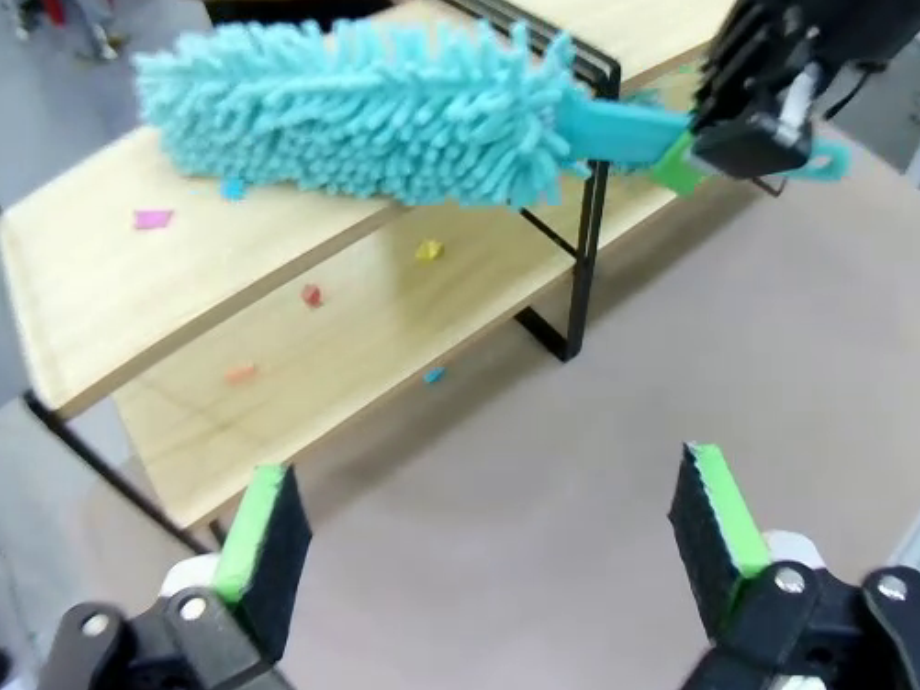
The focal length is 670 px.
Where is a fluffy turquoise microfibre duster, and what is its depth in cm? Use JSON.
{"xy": [408, 114], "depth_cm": 32.7}
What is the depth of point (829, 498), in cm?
59.8
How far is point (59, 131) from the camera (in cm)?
220.6
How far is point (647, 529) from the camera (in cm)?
59.3
